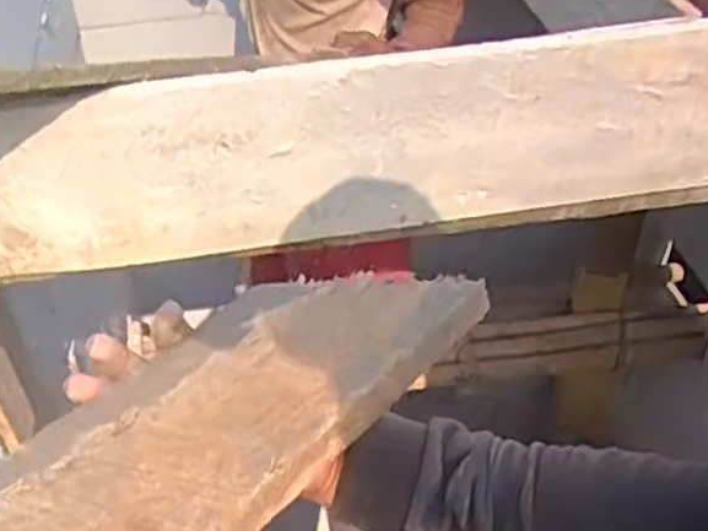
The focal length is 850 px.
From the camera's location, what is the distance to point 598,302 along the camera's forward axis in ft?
8.376

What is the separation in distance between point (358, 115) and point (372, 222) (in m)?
0.122

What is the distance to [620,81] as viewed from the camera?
81.5 cm

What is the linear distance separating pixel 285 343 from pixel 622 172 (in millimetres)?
537

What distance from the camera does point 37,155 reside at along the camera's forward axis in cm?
70.6

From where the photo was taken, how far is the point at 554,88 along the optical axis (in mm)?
802

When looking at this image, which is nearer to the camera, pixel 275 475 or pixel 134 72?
pixel 275 475

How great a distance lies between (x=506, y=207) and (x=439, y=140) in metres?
0.126

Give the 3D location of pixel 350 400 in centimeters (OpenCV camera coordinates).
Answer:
(-0.2, 6.1, 38.9)

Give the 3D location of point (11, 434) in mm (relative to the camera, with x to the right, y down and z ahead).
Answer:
(-420, 208, 1018)

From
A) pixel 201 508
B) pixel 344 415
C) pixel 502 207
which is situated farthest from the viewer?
pixel 502 207

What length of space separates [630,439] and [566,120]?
72.00 inches

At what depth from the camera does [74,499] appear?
36.5 centimetres

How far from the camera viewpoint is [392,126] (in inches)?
30.52

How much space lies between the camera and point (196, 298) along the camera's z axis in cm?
235.7

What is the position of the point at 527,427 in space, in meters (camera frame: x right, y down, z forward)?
(0.481, 0.453, 2.438)

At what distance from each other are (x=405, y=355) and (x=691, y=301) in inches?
97.10

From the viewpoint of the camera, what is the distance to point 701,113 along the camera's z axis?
0.873m

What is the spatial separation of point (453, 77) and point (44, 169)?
0.365m

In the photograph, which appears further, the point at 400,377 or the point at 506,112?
the point at 506,112

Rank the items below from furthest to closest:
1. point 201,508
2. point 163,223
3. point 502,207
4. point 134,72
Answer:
1. point 502,207
2. point 163,223
3. point 134,72
4. point 201,508

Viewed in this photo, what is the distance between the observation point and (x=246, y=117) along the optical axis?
73.2cm

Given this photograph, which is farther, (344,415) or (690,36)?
(690,36)
